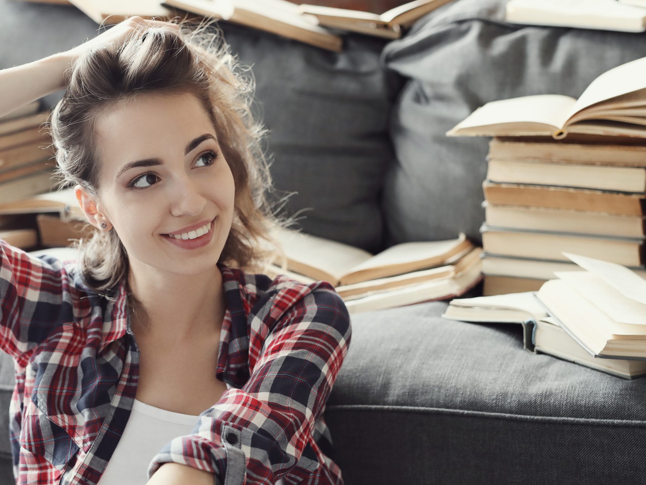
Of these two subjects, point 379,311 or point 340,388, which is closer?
point 340,388

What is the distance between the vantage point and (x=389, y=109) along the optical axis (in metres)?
1.65

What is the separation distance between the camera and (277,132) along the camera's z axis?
5.36 feet

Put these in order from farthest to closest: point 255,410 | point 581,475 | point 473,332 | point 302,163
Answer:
point 302,163 → point 473,332 → point 581,475 → point 255,410

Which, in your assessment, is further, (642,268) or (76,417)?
(642,268)

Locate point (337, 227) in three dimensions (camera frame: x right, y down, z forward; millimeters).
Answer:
(28, -30, 1659)

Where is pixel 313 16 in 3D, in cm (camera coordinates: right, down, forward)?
(-2, -45, 170)

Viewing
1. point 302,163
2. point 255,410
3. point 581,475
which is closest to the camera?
point 255,410

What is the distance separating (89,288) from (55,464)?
223 millimetres

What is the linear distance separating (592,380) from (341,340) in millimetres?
338

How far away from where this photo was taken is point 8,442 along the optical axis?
52.5 inches

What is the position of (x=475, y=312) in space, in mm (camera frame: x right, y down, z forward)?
(230, 106, 1317)

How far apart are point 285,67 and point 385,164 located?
0.88 feet

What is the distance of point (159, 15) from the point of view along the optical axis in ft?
4.51

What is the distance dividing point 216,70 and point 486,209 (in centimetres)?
57

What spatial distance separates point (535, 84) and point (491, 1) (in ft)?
0.70

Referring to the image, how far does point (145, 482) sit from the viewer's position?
1.03m

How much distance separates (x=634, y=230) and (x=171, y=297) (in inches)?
28.4

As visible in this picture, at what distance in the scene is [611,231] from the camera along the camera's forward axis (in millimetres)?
1357

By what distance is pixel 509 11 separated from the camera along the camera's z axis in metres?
1.49

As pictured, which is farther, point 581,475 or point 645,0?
point 645,0

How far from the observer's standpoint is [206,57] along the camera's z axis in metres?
1.10

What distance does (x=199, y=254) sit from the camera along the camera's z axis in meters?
0.98
